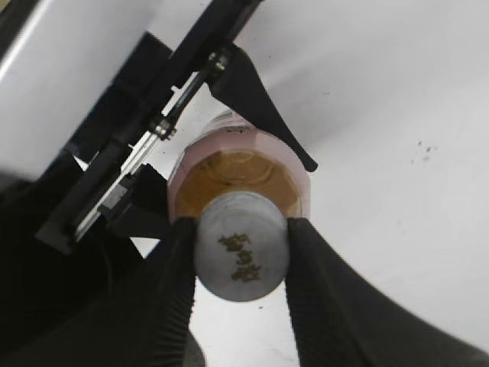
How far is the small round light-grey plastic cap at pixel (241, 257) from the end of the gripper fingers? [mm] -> Looks like 11 mm.
